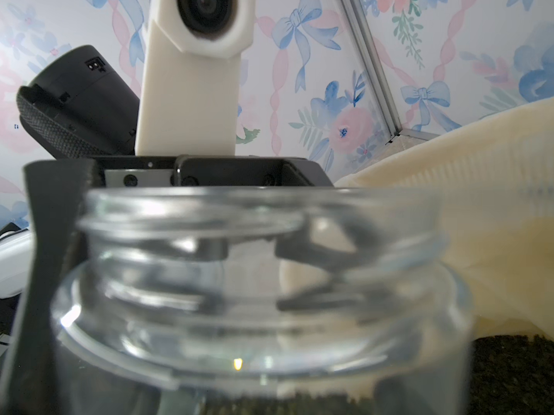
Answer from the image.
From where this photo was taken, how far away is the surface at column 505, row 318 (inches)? Somewhere near 12.2 in.
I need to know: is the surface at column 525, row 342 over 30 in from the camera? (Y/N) N
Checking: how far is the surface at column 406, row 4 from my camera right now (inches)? Depth: 21.9 in.
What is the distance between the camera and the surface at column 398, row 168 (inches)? Depth: 9.2 in.
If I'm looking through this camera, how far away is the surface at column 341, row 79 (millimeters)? It's 727 mm away.
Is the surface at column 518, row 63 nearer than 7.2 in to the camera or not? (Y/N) N
